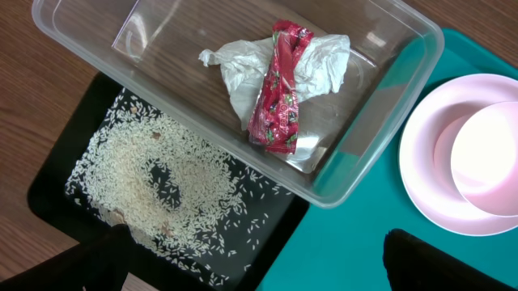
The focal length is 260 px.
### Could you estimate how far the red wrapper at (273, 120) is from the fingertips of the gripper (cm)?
approx 18.3 cm

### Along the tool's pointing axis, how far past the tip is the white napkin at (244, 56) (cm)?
Estimated 20.2 cm.

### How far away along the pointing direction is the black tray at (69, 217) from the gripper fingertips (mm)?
The black tray at (69, 217) is 170 mm ahead.

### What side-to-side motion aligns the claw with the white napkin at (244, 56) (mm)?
It comes to 16 mm to the left.

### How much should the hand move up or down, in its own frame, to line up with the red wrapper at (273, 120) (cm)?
It's 2.2 cm down.

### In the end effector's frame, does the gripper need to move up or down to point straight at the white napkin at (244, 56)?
It's up in the gripper's frame.

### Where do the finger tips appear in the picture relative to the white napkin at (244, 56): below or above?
In the picture, the finger tips are below the white napkin at (244, 56).

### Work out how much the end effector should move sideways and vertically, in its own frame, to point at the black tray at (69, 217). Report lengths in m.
Move 0.228 m to the left and 0.141 m down.

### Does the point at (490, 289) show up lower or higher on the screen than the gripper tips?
The point at (490, 289) is lower in the picture.

